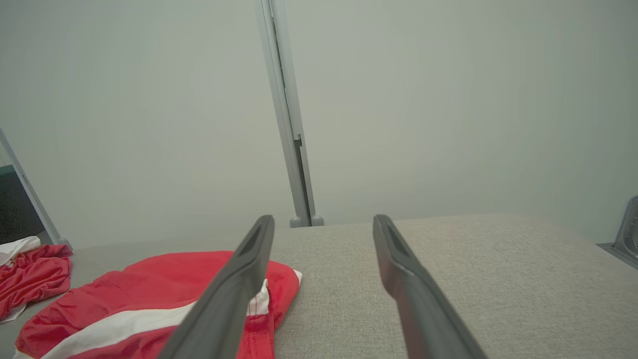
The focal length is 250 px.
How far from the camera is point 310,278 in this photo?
12.42 inches

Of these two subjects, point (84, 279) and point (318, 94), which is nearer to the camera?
point (84, 279)

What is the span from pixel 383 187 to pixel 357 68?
0.334 metres

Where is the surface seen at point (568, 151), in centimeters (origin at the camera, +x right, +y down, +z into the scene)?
(67.4, -13.2, 64.0)

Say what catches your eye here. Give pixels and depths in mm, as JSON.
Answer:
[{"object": "garment", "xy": [150, 299], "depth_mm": 246}]

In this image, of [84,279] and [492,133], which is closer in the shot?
[84,279]

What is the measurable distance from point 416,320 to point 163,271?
12.33 inches

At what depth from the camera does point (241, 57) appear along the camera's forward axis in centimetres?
63.7

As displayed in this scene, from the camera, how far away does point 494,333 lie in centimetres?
21.7

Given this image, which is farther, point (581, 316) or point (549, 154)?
point (549, 154)

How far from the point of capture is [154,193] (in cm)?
80.9

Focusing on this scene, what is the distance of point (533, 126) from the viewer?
628 millimetres

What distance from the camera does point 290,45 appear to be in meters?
0.617

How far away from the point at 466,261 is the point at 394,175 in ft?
1.420

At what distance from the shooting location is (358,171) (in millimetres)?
725

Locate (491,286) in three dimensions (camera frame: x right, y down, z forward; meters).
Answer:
(0.191, 0.096, 0.270)

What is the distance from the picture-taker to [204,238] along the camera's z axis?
0.492 meters

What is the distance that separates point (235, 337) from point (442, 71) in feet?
2.382
